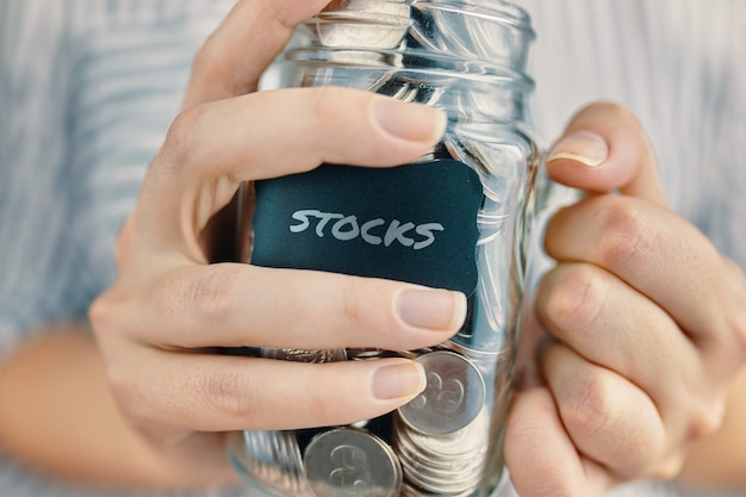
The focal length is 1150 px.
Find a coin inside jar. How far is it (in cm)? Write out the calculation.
Pixel: (446, 395)
Opposite edges: (423, 432), (467, 359)
Span in pixels = √((467 − 423)² + (432 − 359)²) = 85 px
Real span ≈ 2.1 cm
Distance = focal length × real span / span in pixels = 1150 × 2.1 / 85 = 28.4 cm
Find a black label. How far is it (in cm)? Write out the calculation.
Pixel: (373, 222)
Opposite edges: (254, 219), (476, 224)
Span in pixels = √((476 − 254)² + (224 − 219)²) = 222 px
Real span ≈ 5.3 cm
Distance = focal length × real span / span in pixels = 1150 × 5.3 / 222 = 27.5 cm
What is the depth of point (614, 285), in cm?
31.7
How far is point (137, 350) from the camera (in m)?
0.321
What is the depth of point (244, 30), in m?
0.302
